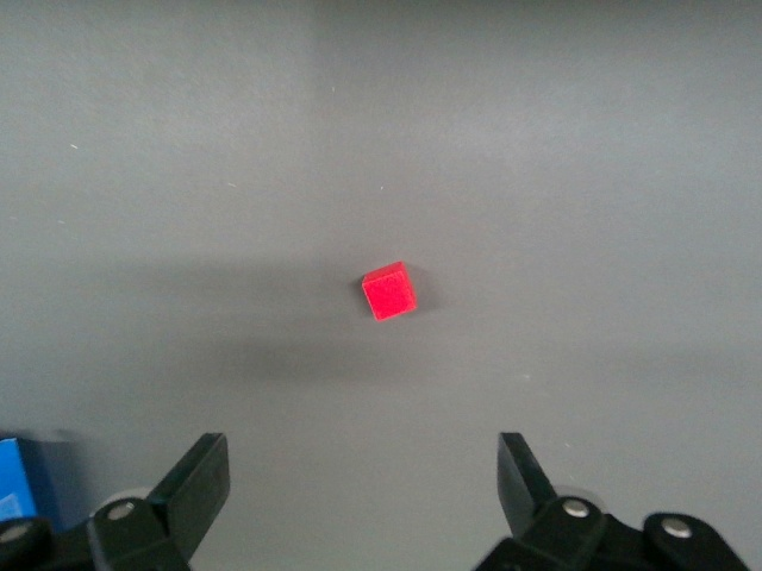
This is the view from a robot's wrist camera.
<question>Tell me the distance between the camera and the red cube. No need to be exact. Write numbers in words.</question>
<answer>fifteen inches</answer>
